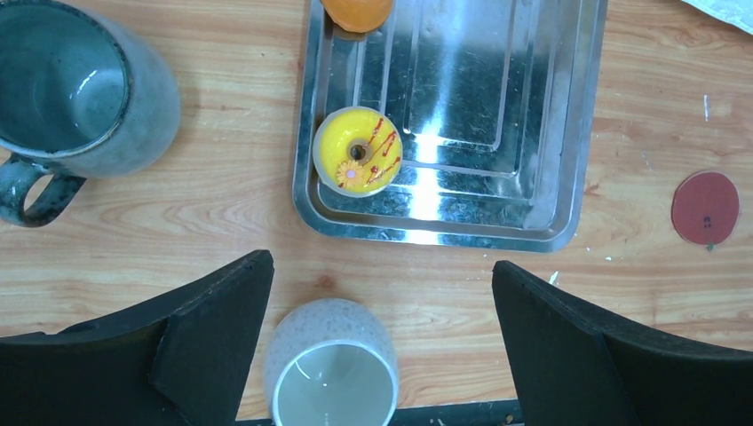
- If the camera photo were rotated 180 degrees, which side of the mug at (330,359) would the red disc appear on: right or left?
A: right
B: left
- B
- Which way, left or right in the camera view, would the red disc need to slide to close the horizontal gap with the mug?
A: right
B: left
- B
